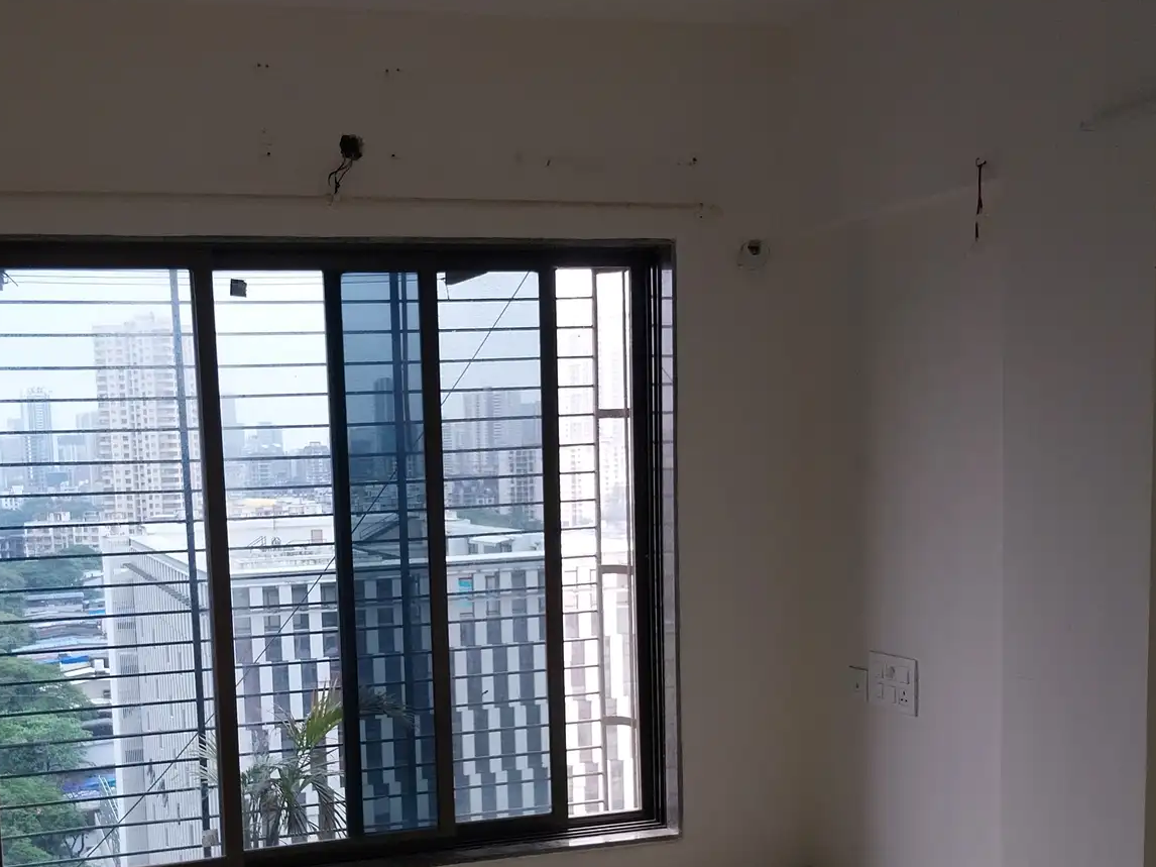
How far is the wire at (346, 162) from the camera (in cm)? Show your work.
Endpoints: (353, 134), (332, 198)
Real size ~ 19.0 cm
Apparent size = sqrt((353 - 332)**2 + (198 - 134)**2) = 67 px
Focal length ~ 1450 px
Distance from the camera = focal length * real size / apparent size = 1450 * 19.0 / 67 = 411.2 cm
